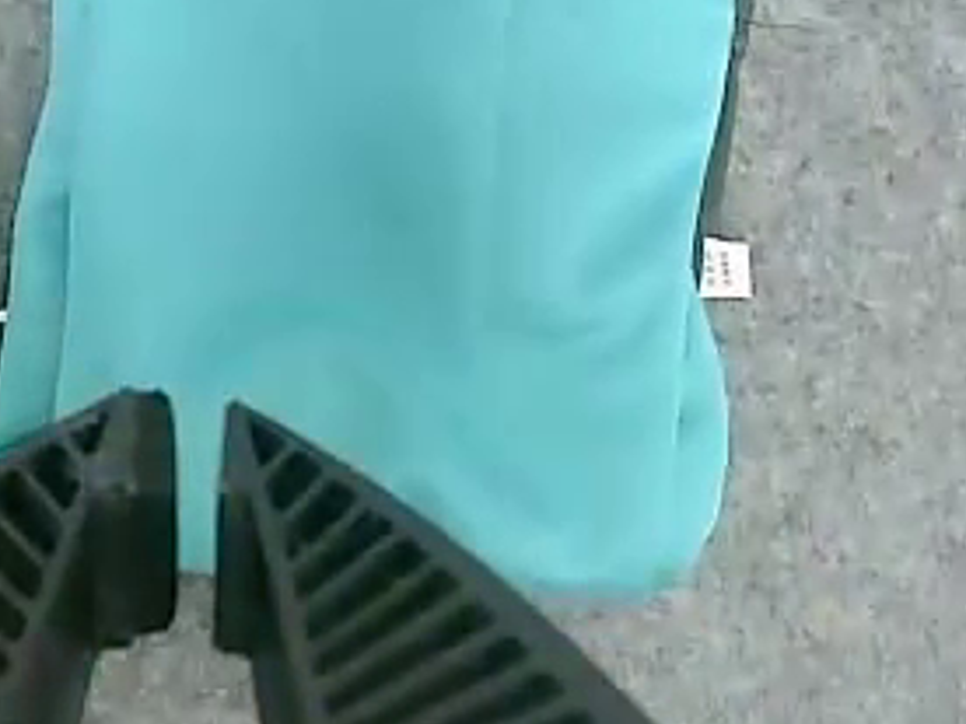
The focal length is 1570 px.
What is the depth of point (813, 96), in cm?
41.7
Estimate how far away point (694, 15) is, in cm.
34.9
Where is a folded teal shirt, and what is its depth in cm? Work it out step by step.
Pixel: (393, 190)
Endpoints: (42, 102), (713, 205)
Size in the image = √((713 − 42)² + (205 − 102)²) = 679 px
Real size ≈ 14.7 cm
Depth = focal length × real size / size in the image = 1570 × 14.7 / 679 = 34.0 cm
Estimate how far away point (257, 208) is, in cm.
31.6
